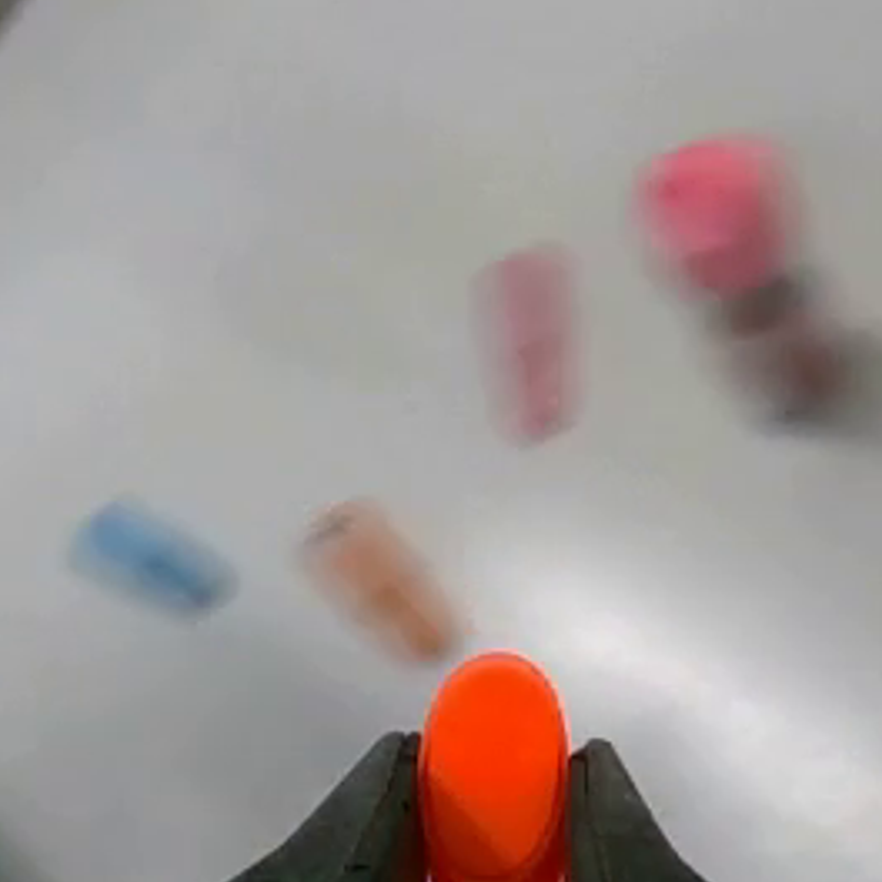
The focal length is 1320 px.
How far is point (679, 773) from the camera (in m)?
0.478
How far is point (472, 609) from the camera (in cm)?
53.2
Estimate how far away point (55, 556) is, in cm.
63.1
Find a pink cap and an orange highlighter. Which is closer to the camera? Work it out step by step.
Pink cap: at (713, 208), depth ≈ 39.2 cm
Orange highlighter: at (492, 766), depth ≈ 13.3 cm
Depths: 13.3 < 39.2
Closer: orange highlighter
